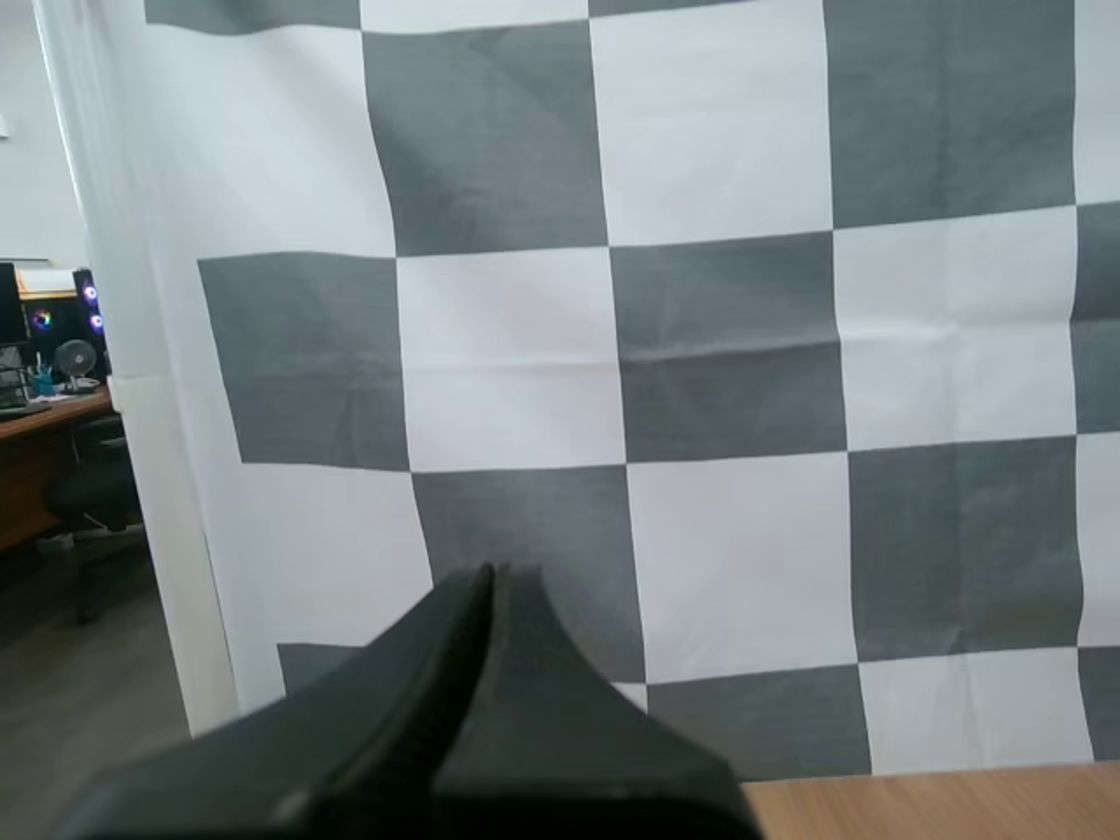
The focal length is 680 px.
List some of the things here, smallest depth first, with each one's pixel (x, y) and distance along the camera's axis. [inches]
- checkered curtain: [781, 338], 18.9 in
- black office chair: [102, 490], 99.2 in
- wooden desk: [35, 450], 112.6 in
- small fan: [76, 359], 128.8 in
- black monitor: [13, 326], 131.6 in

